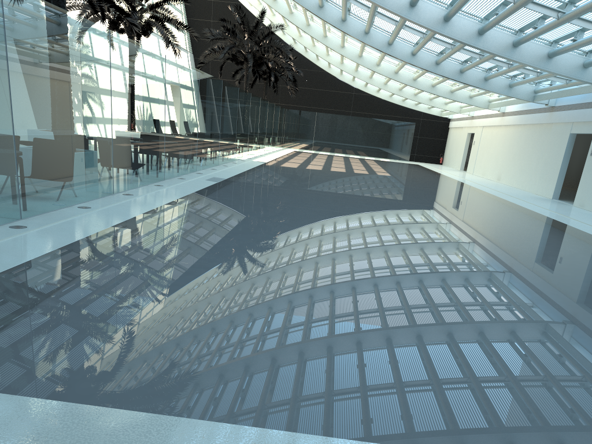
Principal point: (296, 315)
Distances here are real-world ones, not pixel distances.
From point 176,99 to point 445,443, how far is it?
1150 cm

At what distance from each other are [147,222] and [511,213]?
9.87 m

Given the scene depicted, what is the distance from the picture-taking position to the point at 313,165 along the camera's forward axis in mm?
22778

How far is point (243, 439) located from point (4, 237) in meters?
4.49

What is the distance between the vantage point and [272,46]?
25749 millimetres

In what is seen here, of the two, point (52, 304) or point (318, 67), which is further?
point (318, 67)

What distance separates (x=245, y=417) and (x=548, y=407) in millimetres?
1956

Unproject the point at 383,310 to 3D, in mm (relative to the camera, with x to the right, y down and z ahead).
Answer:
(822, -53, 4730)

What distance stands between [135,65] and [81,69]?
217 centimetres

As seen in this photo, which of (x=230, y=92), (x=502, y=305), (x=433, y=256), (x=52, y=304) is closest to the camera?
(x=52, y=304)

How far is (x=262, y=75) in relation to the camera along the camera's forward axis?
33.2 metres

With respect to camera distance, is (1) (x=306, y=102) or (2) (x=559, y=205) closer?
(2) (x=559, y=205)

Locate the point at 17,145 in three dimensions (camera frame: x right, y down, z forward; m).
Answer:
(-3.44, -2.10, 6.22)

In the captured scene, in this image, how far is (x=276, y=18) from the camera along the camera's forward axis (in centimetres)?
2941

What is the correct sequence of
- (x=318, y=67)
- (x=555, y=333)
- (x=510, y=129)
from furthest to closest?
(x=318, y=67) > (x=510, y=129) > (x=555, y=333)

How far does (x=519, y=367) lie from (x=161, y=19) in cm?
1965

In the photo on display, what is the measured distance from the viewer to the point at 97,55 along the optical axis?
793 cm

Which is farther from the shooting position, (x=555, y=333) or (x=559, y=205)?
(x=559, y=205)

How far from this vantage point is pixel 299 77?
36.4 metres

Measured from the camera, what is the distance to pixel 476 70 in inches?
738

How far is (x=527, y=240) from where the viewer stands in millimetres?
9322

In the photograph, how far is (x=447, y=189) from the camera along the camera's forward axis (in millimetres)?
18184

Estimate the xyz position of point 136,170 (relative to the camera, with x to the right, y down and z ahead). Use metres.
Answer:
(-3.19, -2.89, 10.05)
